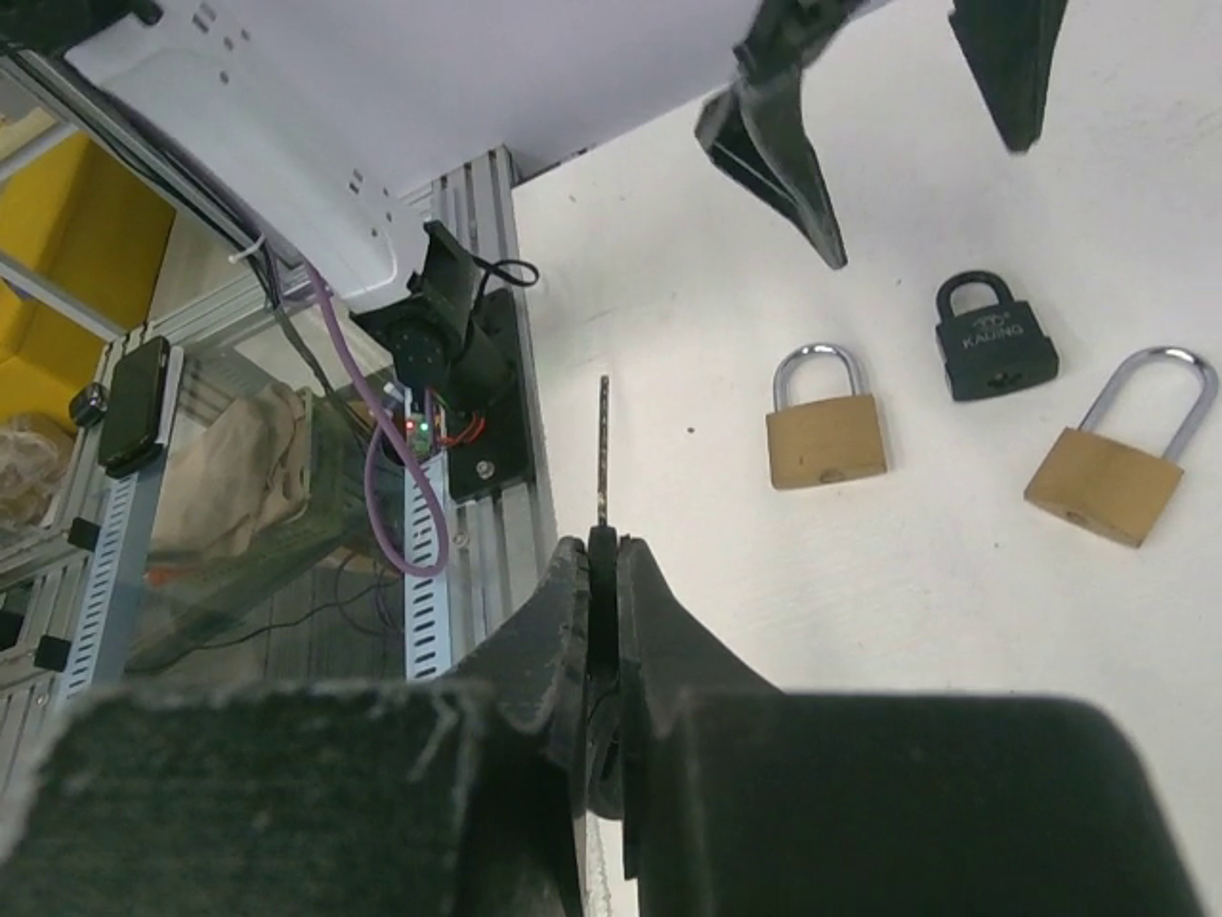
Q1. Kindly provide the distance between the black padlock @ 999,352 and the brass padlock @ 1096,482. Measure in cm. Leave out the unit.
A1. 8.9

Q2. How wide do my fingers need to spread to hold the brass padlock @ 1096,482 in cm? Leave out the unit.
A2. 5.2

Q3. What distance is the black padlock @ 999,352 from the camera at in cm? Leave out the unit.
A3. 41.9

Q4. Where along the depth axis is the brass padlock @ 1096,482, counting from the camera in cm? Leave out the unit.
A4. 37.5

